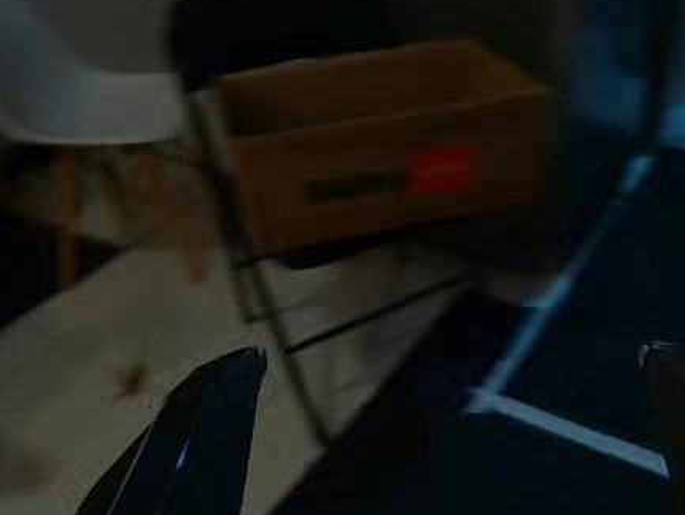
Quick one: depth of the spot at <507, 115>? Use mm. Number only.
866

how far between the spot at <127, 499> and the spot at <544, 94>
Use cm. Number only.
87.9

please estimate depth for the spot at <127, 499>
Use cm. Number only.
7.4

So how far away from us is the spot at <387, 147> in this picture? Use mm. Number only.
863

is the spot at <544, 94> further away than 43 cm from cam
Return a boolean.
True

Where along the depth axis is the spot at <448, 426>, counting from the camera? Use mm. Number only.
1047

